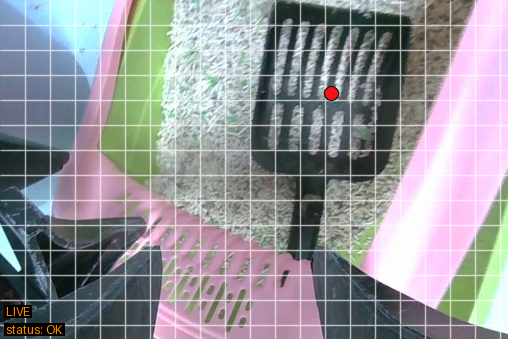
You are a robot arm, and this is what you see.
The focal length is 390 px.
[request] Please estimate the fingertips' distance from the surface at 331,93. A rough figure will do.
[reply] 0.19 m
